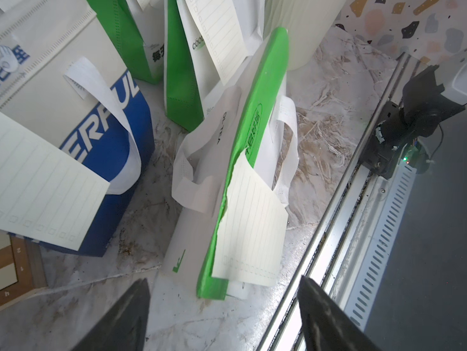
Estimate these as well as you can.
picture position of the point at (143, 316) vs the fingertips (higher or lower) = lower
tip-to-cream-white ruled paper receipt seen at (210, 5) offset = 1.7 centimetres to the left / 13.4 centimetres up / 24.3 centimetres forward
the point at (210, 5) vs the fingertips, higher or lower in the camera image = higher
